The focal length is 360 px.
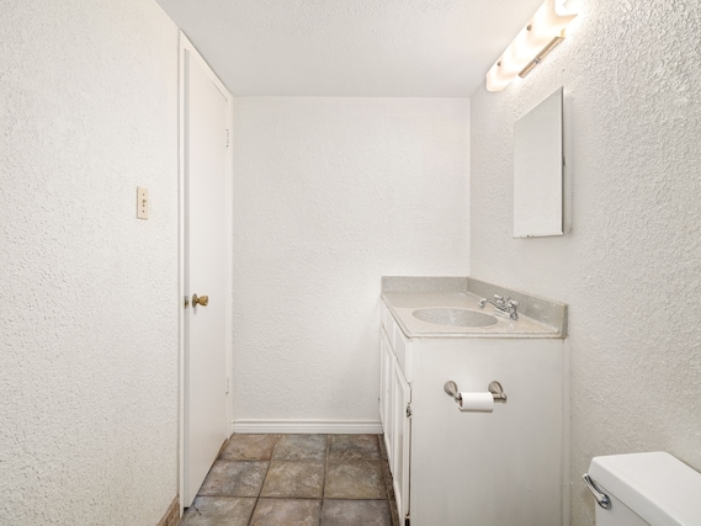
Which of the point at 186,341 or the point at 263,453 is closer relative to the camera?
the point at 186,341

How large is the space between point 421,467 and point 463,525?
0.25 meters

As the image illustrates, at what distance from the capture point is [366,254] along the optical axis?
2.34 m

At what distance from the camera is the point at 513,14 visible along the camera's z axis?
1489 millimetres

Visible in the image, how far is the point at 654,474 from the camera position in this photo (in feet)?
2.59

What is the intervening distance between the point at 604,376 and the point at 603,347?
9cm

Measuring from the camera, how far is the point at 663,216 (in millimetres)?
923

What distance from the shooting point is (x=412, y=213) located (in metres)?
2.34

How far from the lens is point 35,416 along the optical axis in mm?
834

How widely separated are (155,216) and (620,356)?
1.64 meters

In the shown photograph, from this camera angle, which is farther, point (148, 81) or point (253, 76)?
point (253, 76)

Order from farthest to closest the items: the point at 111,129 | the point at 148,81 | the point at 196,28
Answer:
the point at 196,28, the point at 148,81, the point at 111,129

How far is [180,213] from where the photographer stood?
1.59 meters

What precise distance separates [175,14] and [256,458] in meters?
2.22

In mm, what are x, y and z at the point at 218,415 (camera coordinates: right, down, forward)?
(-757, 874, 2055)

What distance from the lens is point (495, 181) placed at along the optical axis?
1.96 metres

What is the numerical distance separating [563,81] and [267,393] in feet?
7.31

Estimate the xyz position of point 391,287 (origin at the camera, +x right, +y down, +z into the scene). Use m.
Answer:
(0.26, 0.16, 2.33)

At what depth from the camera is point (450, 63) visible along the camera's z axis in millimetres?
1884

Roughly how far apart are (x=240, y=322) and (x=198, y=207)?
2.81 feet

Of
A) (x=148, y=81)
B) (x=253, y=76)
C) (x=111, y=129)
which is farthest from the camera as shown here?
(x=253, y=76)

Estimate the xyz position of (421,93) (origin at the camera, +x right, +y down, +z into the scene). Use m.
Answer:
(0.44, -1.05, 2.24)
